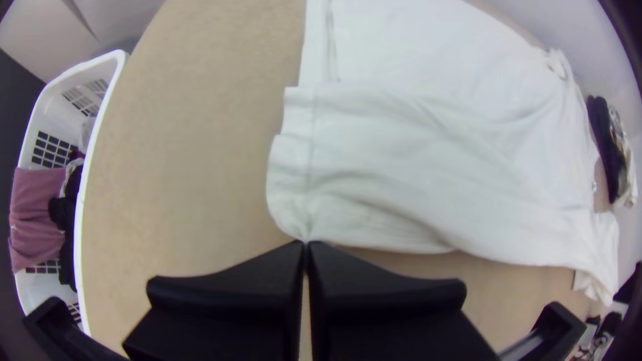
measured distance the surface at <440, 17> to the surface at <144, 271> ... 45 cm
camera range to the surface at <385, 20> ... 20 cm
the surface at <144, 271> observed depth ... 16 cm
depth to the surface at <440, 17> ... 21 cm
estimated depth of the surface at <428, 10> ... 21 cm
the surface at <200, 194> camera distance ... 17 cm
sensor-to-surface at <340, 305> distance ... 4 cm
